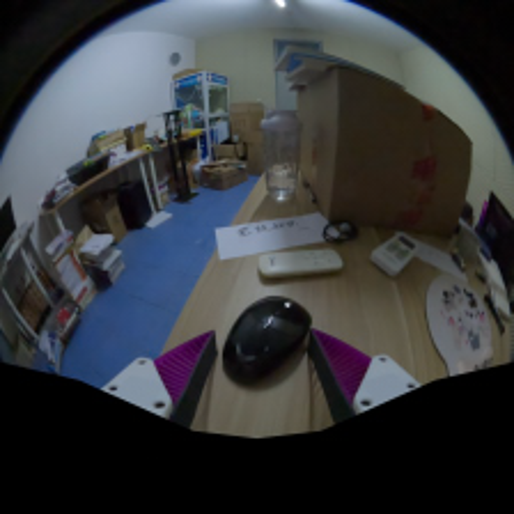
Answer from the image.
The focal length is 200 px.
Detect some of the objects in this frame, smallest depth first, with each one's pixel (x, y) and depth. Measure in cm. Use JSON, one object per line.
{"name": "black computer mouse", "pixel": [271, 329], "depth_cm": 17.0}
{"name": "white remote control", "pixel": [308, 262], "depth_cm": 27.4}
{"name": "white calculator", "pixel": [395, 253], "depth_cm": 27.8}
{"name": "white paper sheet", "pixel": [246, 239], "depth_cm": 34.3}
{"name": "clear plastic bottle", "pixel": [281, 129], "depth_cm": 34.9}
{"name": "white paper sheet", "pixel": [97, 244], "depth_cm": 109.2}
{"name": "book stack", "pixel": [102, 260], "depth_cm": 111.3}
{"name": "large cardboard box", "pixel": [102, 214], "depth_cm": 141.7}
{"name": "large cardboard box", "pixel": [134, 134], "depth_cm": 161.2}
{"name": "large cardboard box", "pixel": [219, 175], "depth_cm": 234.3}
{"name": "large cardboard box", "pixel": [246, 118], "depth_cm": 254.0}
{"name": "large cardboard box", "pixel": [237, 152], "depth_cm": 275.1}
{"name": "large cardboard box", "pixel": [255, 152], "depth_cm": 285.2}

